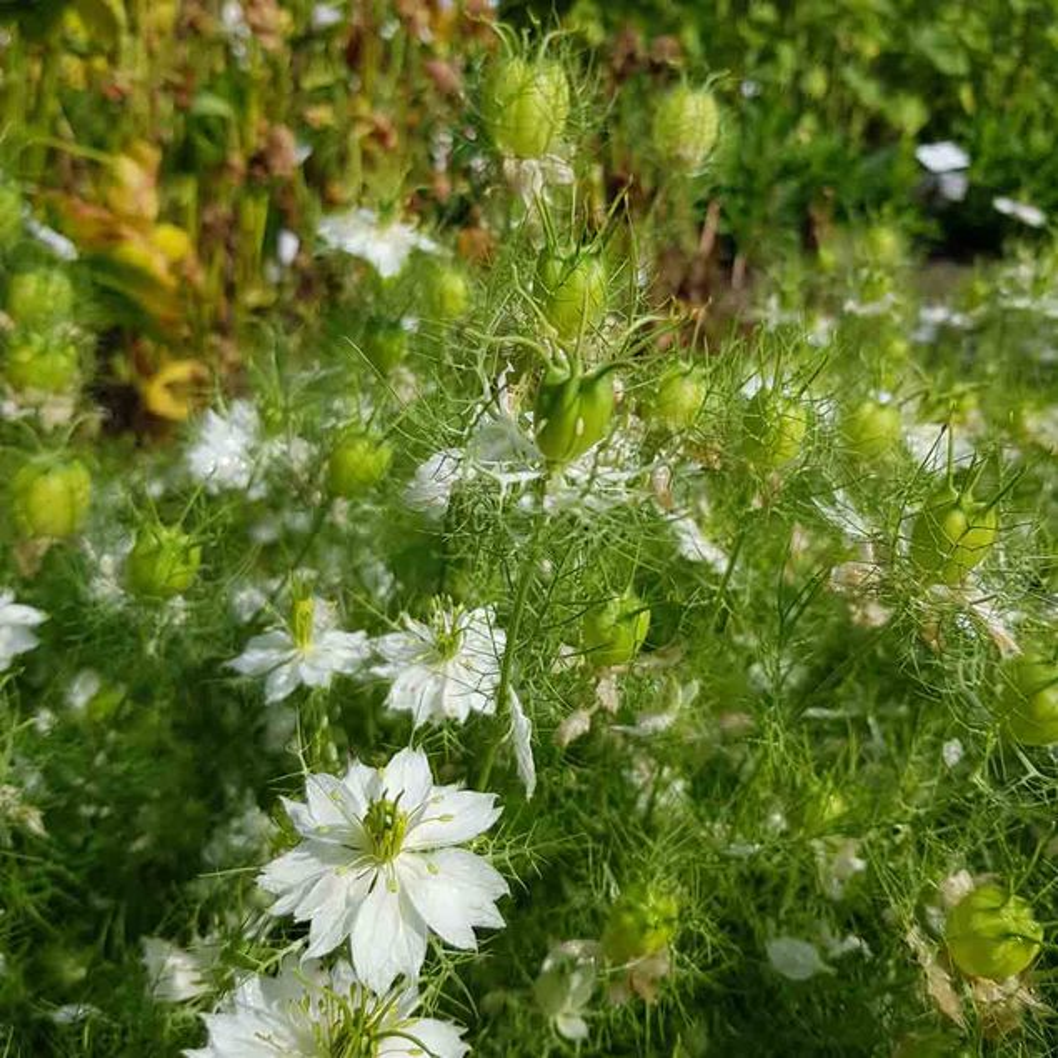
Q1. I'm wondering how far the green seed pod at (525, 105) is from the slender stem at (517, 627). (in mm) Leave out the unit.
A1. 148

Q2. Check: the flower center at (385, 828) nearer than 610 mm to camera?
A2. Yes

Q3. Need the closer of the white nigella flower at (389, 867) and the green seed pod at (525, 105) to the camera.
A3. white nigella flower

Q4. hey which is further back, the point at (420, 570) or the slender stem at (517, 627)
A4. point at (420, 570)

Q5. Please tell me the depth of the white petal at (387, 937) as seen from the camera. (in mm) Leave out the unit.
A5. 327

